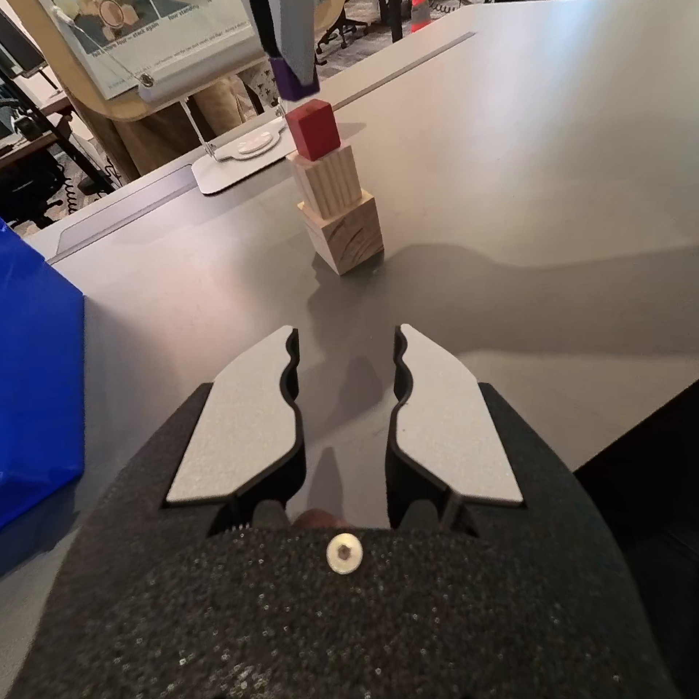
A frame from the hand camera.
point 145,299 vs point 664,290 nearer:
Point 664,290
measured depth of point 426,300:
0.228 m
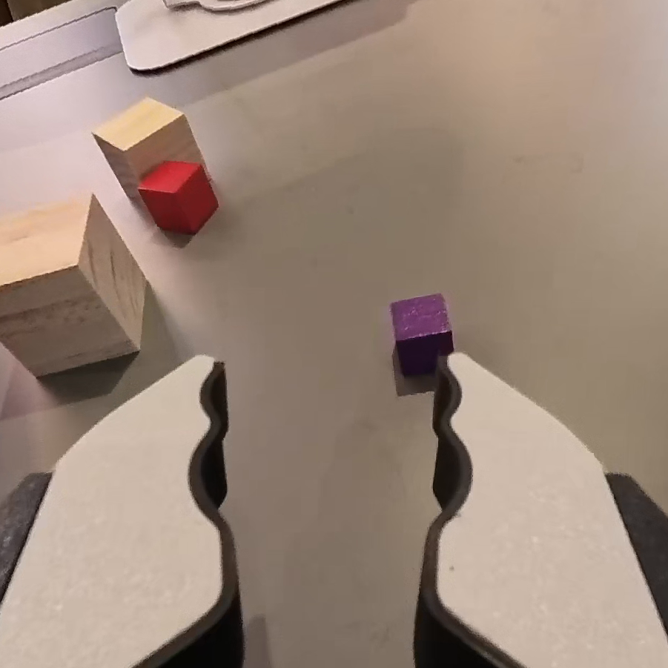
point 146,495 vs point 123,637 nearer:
Point 123,637
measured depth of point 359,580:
0.175 m
